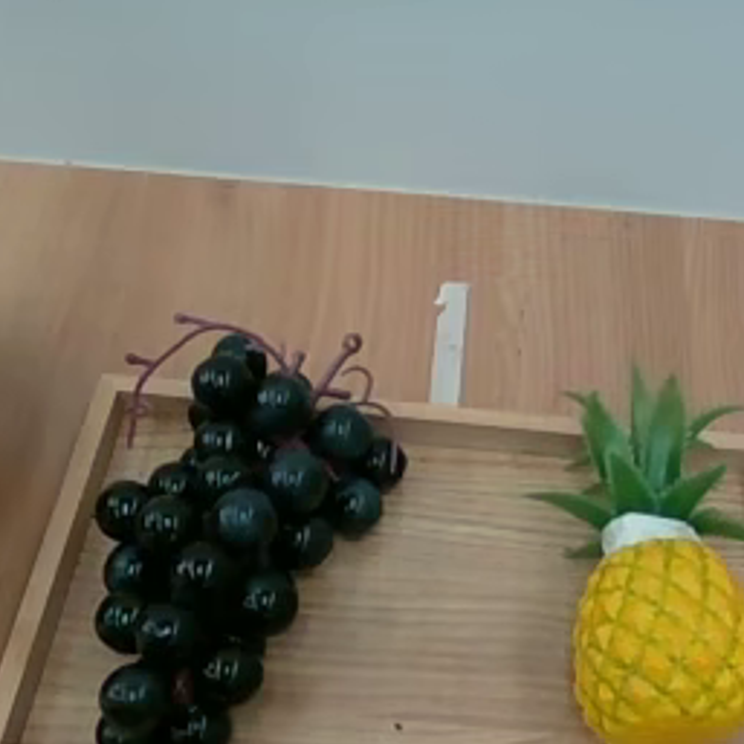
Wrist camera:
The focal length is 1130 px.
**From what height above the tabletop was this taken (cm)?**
35.0cm

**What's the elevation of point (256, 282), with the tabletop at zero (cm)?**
0.0cm

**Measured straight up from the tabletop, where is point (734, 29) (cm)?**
9.5cm

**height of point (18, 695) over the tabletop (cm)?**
2.1cm

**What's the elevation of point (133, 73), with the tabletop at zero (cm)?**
5.2cm

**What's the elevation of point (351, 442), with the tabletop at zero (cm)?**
4.1cm

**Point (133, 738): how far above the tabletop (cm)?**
2.6cm

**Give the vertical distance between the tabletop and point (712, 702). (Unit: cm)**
5.8cm

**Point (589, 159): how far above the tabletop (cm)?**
2.5cm

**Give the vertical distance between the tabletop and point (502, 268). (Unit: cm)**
0.0cm

